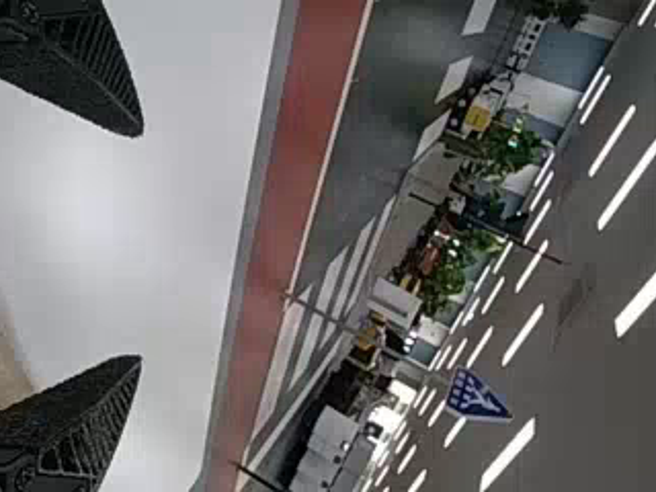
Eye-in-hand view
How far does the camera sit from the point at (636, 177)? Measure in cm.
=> 548.5
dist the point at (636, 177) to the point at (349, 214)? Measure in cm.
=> 369.9
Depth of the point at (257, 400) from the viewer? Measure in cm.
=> 471.5
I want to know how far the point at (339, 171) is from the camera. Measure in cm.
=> 369.2
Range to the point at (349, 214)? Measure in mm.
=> 4647
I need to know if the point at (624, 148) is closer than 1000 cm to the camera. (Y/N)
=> Y
